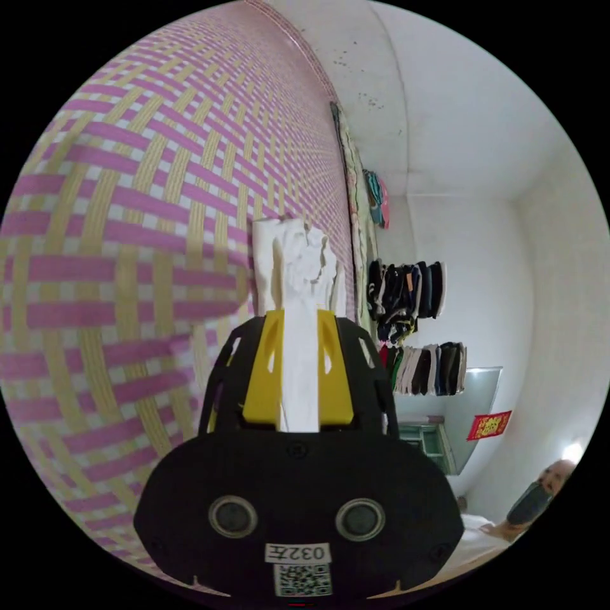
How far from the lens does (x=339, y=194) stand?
586 mm

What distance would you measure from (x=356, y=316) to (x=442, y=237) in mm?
1659

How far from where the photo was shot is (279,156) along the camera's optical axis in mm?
220

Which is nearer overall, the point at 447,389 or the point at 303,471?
the point at 303,471

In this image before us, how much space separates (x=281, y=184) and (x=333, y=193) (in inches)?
14.39

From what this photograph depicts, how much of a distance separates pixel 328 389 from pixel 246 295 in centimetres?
13.4

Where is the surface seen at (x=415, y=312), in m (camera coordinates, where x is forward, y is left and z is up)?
(0.776, -0.525, -0.006)

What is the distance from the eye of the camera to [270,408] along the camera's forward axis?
0.07 m

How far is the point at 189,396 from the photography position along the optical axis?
109 mm

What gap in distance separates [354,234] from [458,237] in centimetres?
164.6

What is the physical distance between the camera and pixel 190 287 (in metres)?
0.12

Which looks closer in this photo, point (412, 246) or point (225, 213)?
point (225, 213)

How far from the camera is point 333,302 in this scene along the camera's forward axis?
0.45 metres

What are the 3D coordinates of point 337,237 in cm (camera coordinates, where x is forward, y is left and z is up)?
(51.8, -9.4, 22.4)

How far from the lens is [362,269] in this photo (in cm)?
75.4

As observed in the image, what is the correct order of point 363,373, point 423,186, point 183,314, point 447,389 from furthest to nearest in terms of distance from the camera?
1. point 423,186
2. point 447,389
3. point 183,314
4. point 363,373

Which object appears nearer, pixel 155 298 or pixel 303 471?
pixel 303 471

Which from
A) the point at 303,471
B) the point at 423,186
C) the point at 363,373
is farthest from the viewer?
the point at 423,186

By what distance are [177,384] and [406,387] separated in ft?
2.92

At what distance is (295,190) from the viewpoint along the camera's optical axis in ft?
0.89

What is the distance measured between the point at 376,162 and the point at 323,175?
1.33 m

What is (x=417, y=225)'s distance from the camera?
1596 millimetres

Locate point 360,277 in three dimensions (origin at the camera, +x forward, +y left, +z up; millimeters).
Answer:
(737, -229, 144)
